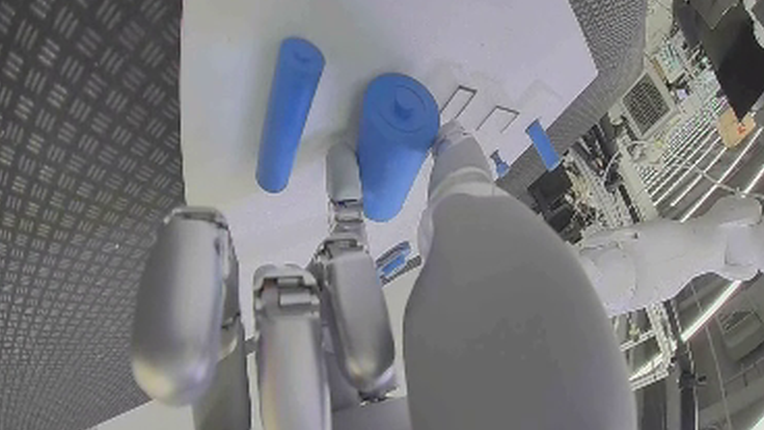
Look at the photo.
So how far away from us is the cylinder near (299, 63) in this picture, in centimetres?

7.0 cm.

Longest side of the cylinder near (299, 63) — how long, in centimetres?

It comes to about 4.6 cm.

